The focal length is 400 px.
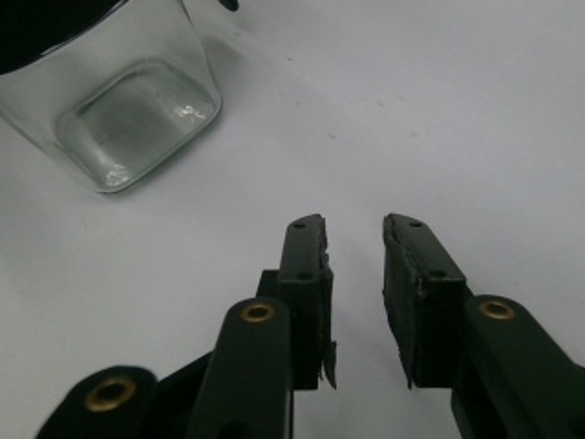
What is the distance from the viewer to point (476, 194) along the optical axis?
147 millimetres

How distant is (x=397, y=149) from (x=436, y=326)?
104 millimetres

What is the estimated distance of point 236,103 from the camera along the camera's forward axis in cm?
18.8

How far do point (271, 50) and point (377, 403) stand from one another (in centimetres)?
16.8

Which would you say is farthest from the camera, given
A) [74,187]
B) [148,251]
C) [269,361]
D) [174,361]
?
[74,187]

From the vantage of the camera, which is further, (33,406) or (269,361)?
(33,406)

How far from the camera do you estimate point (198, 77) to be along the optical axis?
0.573 ft

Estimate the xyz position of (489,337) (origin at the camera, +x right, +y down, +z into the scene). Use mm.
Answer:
(31, 19, 60)

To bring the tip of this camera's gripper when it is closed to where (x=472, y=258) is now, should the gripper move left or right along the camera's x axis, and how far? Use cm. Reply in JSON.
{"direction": "right", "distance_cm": 4.7}

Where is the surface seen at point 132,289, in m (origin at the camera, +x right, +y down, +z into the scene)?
(-0.060, 0.026, 0.153)

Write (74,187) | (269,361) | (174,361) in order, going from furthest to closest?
(74,187) > (174,361) > (269,361)

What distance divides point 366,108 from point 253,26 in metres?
0.085

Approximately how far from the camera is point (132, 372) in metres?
0.062

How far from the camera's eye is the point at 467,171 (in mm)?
152

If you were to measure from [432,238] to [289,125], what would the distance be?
0.352 ft

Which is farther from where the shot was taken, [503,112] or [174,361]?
[503,112]

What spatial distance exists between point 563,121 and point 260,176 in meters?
0.127

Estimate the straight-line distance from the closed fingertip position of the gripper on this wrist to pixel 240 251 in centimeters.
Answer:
5.5

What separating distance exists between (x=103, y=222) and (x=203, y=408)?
0.138 metres

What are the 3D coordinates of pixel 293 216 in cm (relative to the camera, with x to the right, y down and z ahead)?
(0.1, -0.1, 15.6)

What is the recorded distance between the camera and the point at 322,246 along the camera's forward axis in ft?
0.290

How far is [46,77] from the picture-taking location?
125 mm

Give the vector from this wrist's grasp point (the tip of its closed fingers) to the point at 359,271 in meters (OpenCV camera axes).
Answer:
(0.007, 0.010, 0.030)

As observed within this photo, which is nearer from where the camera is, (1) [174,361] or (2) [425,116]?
(1) [174,361]

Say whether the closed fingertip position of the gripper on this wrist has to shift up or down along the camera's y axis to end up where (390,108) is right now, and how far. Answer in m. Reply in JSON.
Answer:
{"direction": "up", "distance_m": 0.057}

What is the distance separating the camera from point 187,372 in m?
0.067

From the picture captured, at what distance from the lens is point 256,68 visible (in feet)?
0.648
